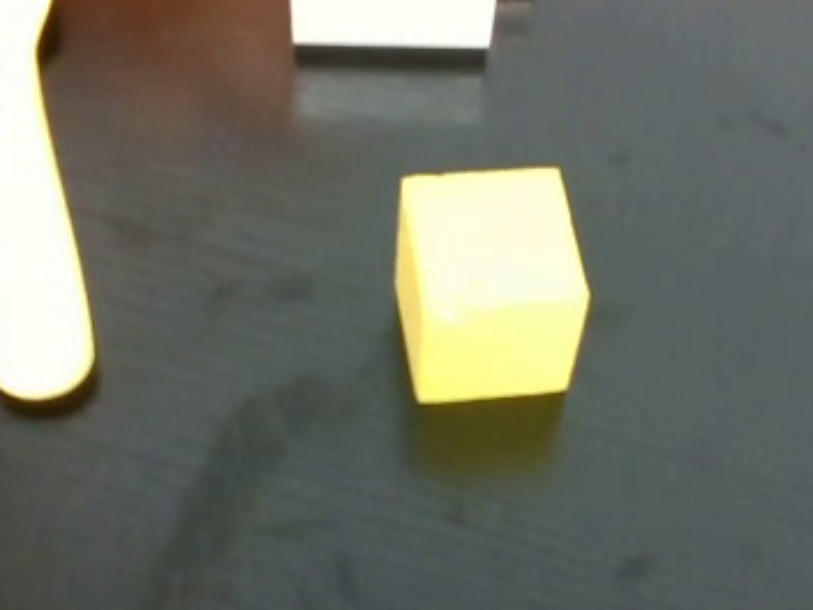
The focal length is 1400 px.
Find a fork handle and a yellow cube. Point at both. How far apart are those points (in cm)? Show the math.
Fork handle: at (33, 285), depth ≈ 30.9 cm
Yellow cube: at (488, 273), depth ≈ 29.4 cm
Difference across the image ≈ 10.0 cm
Depth difference = 30.9 - 29.4 = 1.5 cm
Straight-line distance = √(difference across the image² + depth difference²) = √(10.0² + 1.5²) = 10.1 cm
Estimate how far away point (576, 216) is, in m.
0.35
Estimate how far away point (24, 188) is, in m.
0.32
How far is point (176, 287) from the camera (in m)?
0.33
